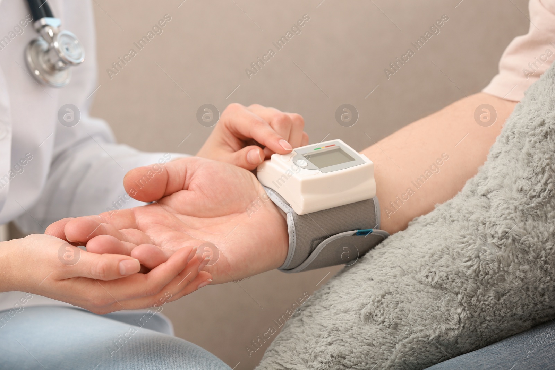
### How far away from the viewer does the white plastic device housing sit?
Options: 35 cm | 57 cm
35 cm

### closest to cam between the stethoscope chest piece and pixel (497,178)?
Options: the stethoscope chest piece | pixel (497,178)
pixel (497,178)

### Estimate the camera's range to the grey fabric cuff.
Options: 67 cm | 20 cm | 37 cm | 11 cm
37 cm

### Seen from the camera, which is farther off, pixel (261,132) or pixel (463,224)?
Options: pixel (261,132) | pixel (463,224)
pixel (261,132)

